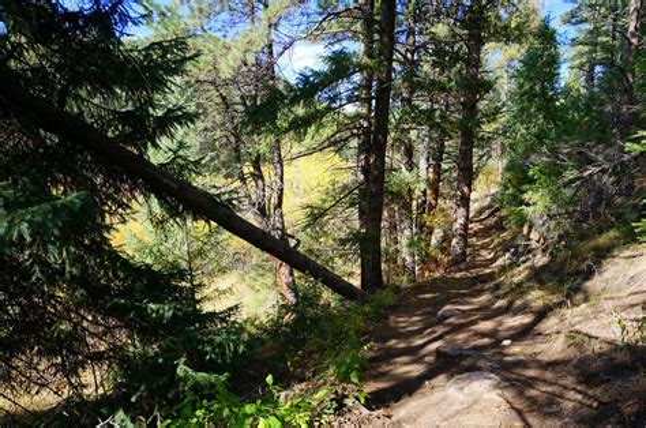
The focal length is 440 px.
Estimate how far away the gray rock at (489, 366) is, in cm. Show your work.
Endpoints: (477, 364), (499, 367)
Actual span ≈ 24.8 cm
Span in the image = sqrt((499 - 477)^2 + (367 - 364)^2) = 22 px
Distance from the camera = focal length * actual span / span in the image = 440 * 24.8 / 22 = 496.0 cm
